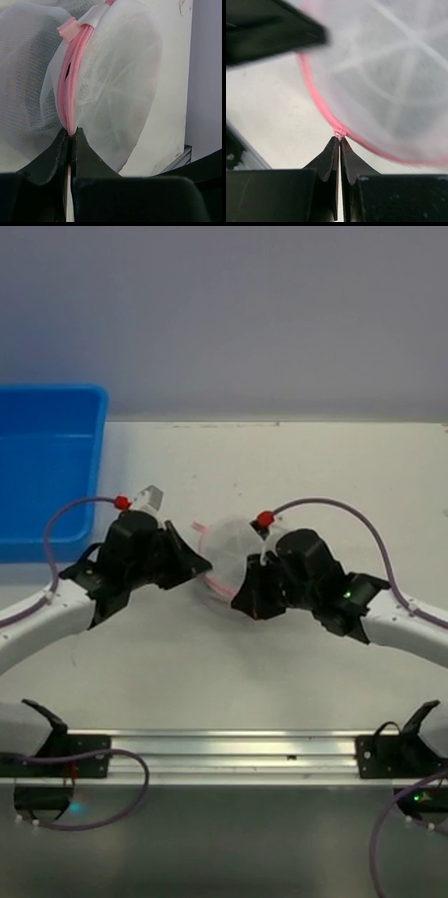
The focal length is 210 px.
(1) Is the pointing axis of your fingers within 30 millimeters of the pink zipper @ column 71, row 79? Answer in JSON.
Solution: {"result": false}
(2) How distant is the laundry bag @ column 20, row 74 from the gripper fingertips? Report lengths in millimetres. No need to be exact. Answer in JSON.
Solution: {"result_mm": 62}
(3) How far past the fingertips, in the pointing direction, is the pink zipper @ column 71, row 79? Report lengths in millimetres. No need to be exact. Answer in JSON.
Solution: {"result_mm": 11}
